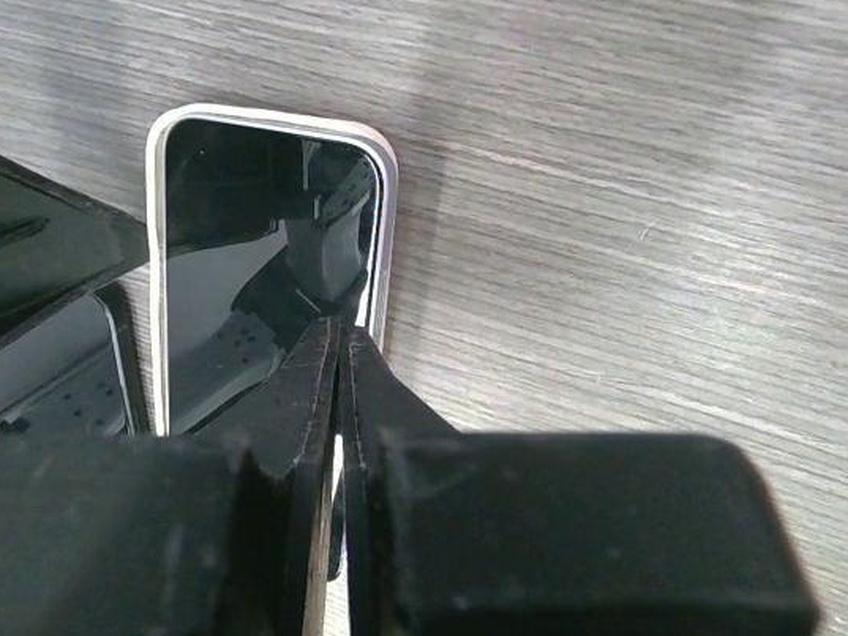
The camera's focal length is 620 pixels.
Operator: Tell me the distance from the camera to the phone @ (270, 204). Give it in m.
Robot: Roughly 0.180 m
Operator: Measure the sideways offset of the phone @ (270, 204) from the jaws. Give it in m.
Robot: Left by 0.020 m
